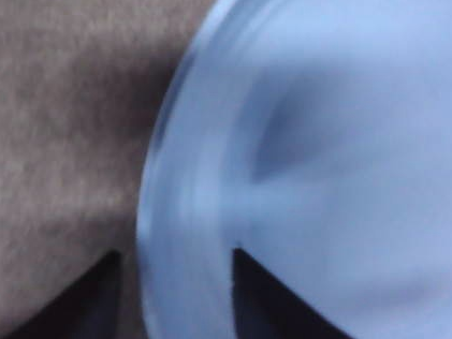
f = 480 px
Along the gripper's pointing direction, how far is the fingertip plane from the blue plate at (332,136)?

about 0.031 metres

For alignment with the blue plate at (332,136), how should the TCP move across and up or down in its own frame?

0.046 metres right / 0.024 metres up

